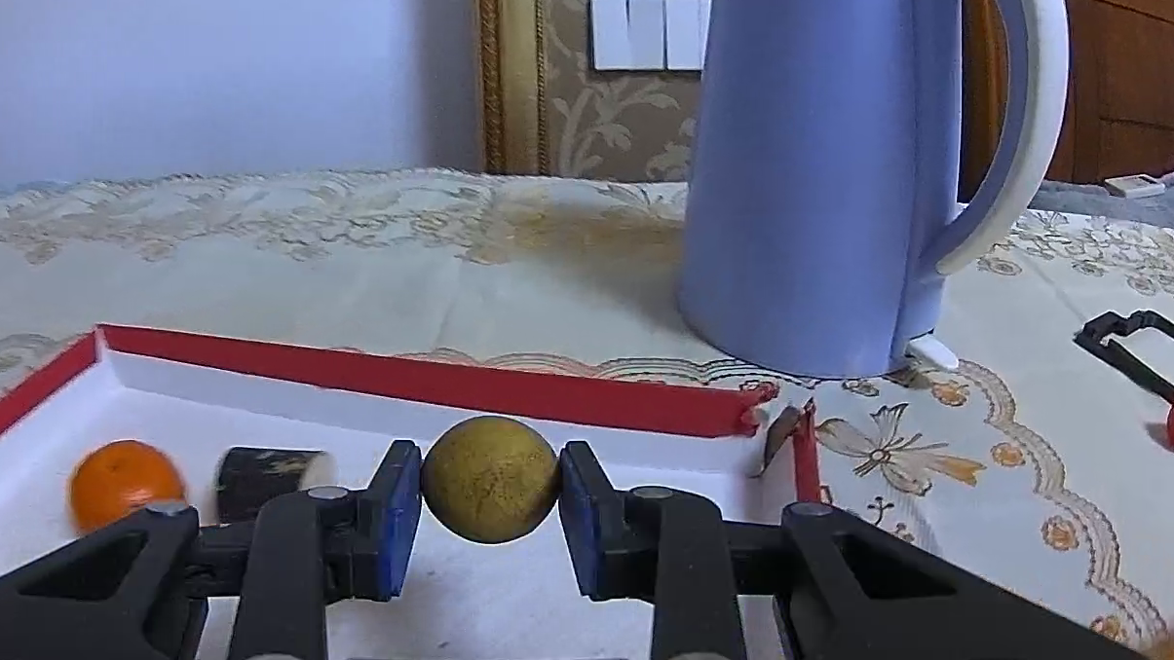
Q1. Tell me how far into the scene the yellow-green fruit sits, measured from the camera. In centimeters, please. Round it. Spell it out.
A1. thirteen centimetres

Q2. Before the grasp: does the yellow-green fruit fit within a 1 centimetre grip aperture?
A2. nope

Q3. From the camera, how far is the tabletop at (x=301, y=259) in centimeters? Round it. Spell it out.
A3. forty-eight centimetres

